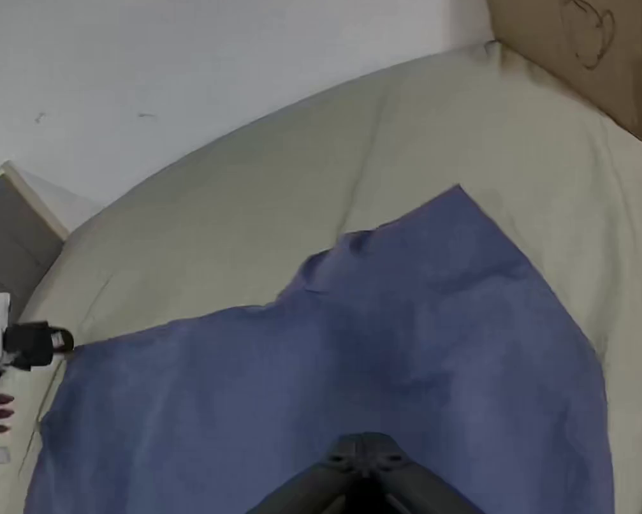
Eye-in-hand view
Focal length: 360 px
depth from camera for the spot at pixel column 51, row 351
Depth: 42.7 cm.
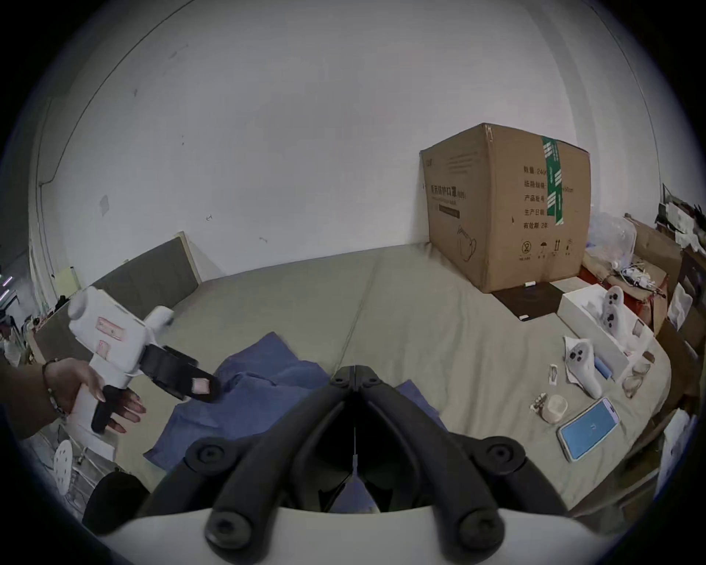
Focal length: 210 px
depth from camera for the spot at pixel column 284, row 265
Depth: 113.2 cm.
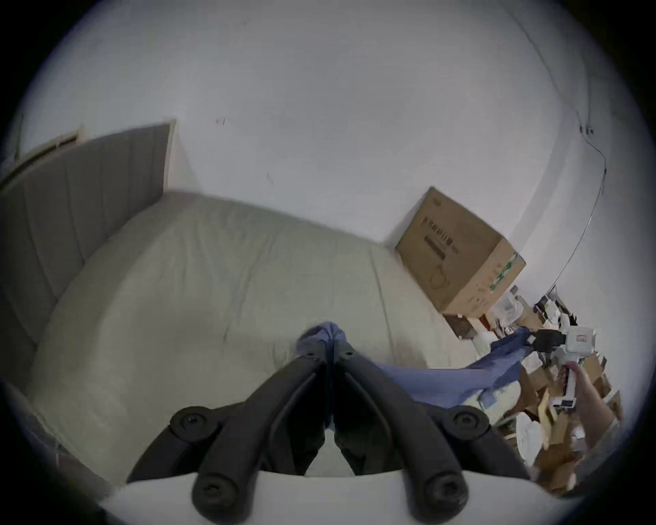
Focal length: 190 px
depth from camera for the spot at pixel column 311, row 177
Depth: 95.7 cm.
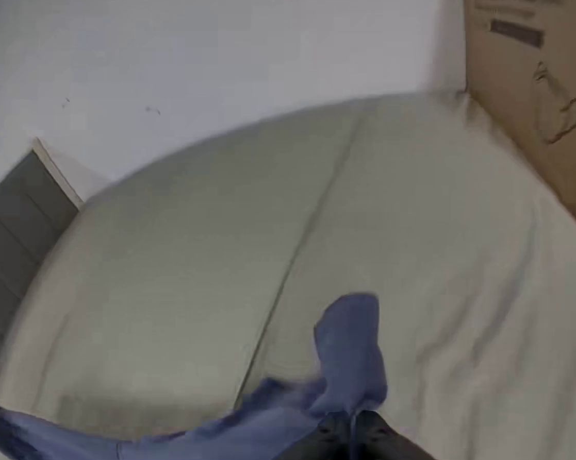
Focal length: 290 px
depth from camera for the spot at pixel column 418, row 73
Depth: 70.1 cm.
